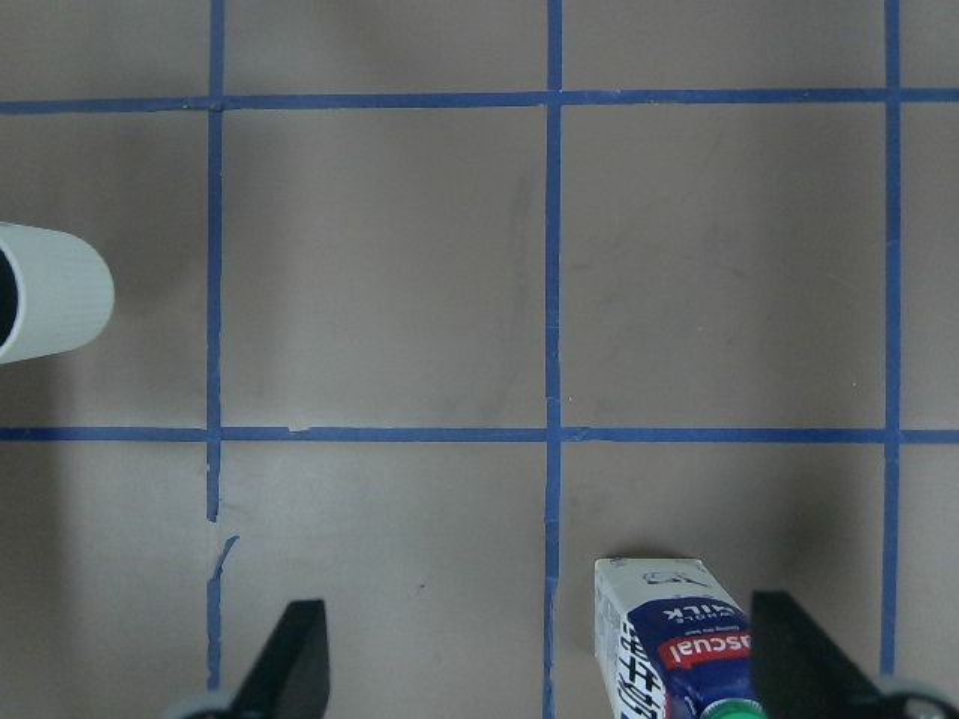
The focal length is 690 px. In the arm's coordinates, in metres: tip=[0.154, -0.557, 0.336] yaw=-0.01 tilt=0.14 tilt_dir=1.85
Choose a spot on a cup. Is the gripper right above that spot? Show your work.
Cup: pixel (54, 277)
Going straight down, the gripper lands at: (521, 461)
Error right in the picture ≈ -0.271 m
Error up in the picture ≈ 0.120 m
Picture right, in the arm's axes = (cos(yaw), sin(yaw)) = (cos(-0.01), sin(-0.01)) = (1.000, -0.010)
Picture up, in the arm's axes = (-sin(yaw), cos(yaw)) = (0.010, 1.000)
Move = error right * picture right + error up * picture up = -0.271 * (1.000, -0.010) + 0.120 * (0.010, 1.000) = (-0.270, 0.123) m
Goal = tip + move = (0.154, -0.557) + (-0.270, 0.123) = (-0.116, -0.434) m
Distance to move = sqrt((-0.270)^2 + 0.123^2) = 0.297 m
Lined up (within 0.02 m)? 0.297 >= 0.02, so no
